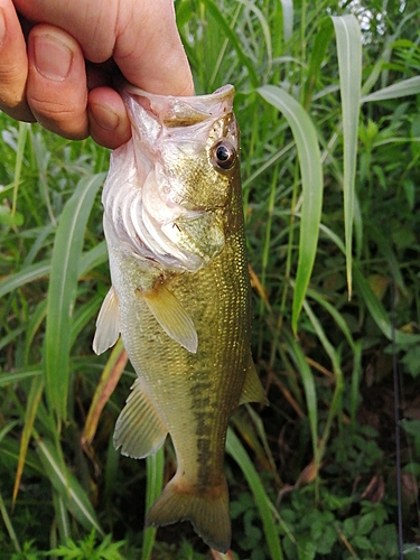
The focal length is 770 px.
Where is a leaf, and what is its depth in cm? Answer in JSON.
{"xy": [350, 117], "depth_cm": 42.6}
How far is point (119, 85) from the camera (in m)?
0.389
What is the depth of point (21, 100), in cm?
37.4
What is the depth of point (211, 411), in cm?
44.9
